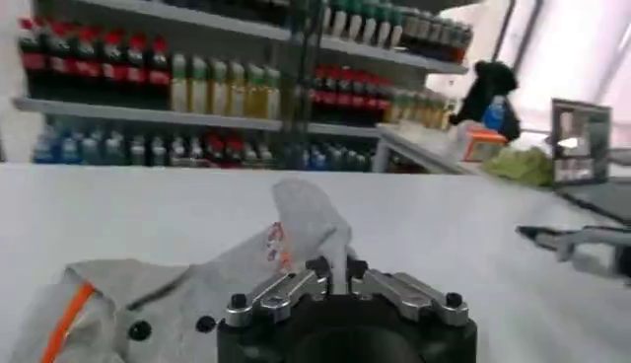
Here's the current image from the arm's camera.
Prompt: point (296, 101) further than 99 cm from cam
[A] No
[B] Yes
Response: [B] Yes

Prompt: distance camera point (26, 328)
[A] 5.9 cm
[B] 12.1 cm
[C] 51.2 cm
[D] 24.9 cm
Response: [D] 24.9 cm

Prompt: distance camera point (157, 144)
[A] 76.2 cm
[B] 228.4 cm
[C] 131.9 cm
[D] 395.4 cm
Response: [C] 131.9 cm

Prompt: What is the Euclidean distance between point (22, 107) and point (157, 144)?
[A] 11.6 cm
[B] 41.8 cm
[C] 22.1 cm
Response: [B] 41.8 cm

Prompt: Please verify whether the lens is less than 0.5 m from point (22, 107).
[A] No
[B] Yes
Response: [A] No

